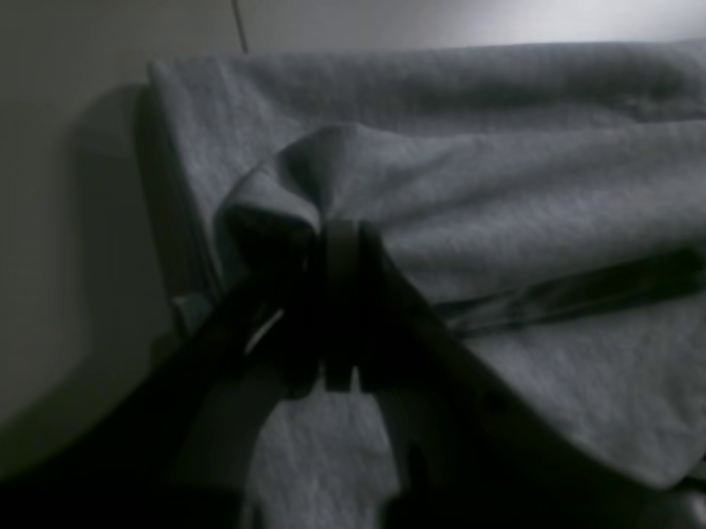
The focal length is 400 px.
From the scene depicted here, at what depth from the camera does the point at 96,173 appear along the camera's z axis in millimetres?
113

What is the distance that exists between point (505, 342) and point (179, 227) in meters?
0.123

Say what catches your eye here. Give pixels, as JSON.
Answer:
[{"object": "grey cloth", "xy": [516, 184]}]

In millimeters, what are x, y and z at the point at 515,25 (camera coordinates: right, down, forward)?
(72, -106, 180)

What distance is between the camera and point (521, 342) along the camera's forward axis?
0.516ft

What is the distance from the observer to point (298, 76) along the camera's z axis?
0.130 m

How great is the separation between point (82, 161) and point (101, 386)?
0.065m

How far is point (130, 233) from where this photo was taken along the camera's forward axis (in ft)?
0.378

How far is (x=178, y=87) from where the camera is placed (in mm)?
118

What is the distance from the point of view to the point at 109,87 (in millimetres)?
115

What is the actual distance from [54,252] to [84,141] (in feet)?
0.109

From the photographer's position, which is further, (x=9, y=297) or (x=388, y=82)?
(x=388, y=82)

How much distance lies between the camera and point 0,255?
10.2 cm

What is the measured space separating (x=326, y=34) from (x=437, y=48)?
45mm

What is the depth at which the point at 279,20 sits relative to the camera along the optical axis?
136 millimetres

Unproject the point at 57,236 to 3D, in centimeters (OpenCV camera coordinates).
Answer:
(-8.3, -0.8, 10.7)
